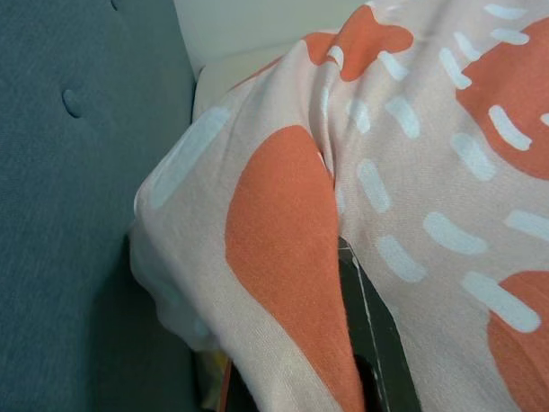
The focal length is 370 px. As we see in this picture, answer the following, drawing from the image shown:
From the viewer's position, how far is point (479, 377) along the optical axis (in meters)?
0.074

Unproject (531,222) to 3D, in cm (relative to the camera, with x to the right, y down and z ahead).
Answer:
(6.7, 0.4, 9.4)

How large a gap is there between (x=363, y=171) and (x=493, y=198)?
36 millimetres

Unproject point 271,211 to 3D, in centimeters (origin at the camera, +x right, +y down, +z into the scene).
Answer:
(-0.1, 0.1, 8.5)

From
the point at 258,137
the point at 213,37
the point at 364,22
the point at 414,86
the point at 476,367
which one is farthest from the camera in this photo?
the point at 213,37

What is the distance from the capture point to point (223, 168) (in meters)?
0.097

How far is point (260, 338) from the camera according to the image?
68 millimetres

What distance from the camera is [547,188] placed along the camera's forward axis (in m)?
0.100

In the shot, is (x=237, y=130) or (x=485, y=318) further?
(x=237, y=130)

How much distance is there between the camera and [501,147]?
107 millimetres

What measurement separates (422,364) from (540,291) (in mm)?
33

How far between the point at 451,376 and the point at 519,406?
0.040 ft

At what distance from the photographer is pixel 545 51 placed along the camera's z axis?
12.6 cm

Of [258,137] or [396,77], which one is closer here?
[258,137]

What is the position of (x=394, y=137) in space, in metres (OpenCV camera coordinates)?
(0.037, -0.021, 0.113)

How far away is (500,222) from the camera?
0.095 metres

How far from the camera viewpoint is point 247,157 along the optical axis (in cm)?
9.7

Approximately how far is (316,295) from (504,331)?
4.3 centimetres

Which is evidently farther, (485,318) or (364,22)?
(364,22)

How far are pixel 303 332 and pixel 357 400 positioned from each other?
0.56 inches

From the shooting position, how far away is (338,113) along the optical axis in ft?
0.393

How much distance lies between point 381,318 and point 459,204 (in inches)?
1.76

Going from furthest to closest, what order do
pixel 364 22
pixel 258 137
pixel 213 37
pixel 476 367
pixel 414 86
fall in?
1. pixel 213 37
2. pixel 364 22
3. pixel 414 86
4. pixel 258 137
5. pixel 476 367
